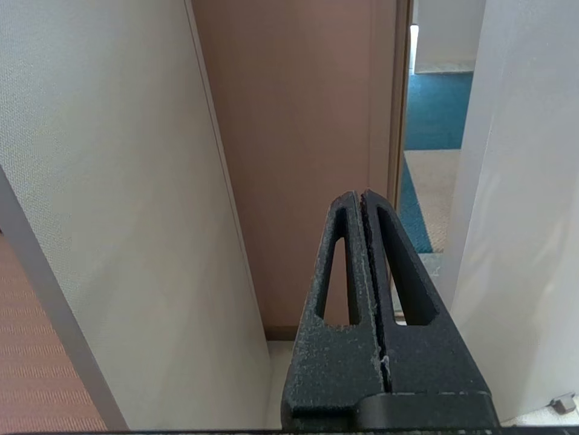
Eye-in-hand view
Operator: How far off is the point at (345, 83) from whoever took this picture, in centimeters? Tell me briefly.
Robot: It's 70.2 centimeters away.
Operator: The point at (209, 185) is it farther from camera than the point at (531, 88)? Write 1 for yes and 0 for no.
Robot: 1
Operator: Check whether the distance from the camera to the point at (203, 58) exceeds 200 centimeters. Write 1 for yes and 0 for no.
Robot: 0
